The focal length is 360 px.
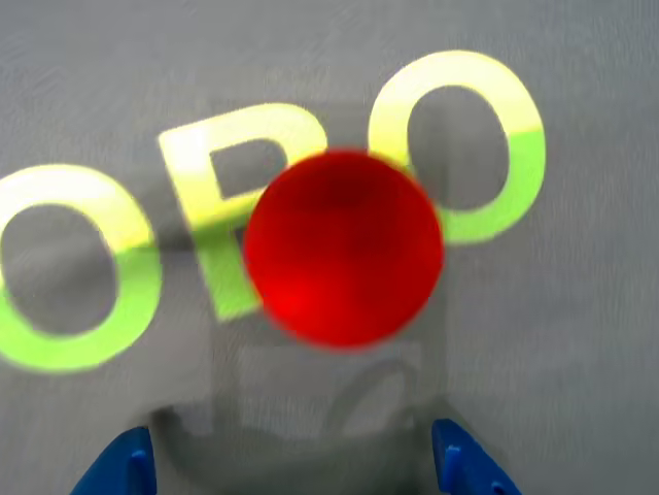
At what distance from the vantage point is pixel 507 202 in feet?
0.288

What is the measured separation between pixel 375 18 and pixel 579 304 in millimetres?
86

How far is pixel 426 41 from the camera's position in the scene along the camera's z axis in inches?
3.36

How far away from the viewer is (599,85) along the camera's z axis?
9.0 cm

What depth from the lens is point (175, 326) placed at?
81mm

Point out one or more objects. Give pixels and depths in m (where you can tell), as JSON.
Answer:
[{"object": "red ball", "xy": [342, 249]}, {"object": "green letters", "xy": [72, 268], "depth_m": 0.079}]

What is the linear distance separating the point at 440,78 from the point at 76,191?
0.087 metres

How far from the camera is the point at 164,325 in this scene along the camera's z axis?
81 millimetres

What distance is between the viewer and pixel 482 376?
8.8cm

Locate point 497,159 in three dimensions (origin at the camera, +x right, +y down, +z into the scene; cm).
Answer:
(4.1, -2.3, 8.7)

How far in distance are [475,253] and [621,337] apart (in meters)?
0.045

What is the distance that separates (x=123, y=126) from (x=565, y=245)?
0.108 metres

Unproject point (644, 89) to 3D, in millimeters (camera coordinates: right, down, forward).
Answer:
(83, -43, 91)

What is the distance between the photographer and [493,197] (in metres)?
0.087

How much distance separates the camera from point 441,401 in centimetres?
8.7
